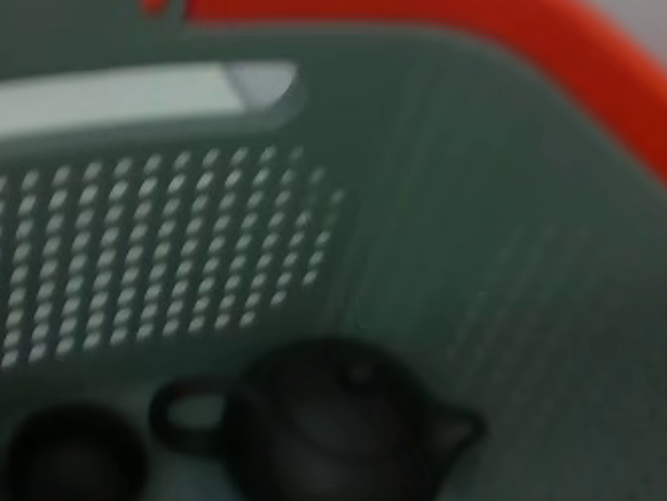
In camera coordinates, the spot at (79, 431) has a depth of 42.0 centimeters.
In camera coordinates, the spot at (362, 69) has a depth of 39.0 centimeters.
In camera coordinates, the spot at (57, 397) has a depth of 42.7 centimeters.
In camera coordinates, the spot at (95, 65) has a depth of 33.0 centimeters.
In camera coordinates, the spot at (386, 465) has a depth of 41.8 centimeters.
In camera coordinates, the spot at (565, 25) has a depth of 38.8 centimeters.
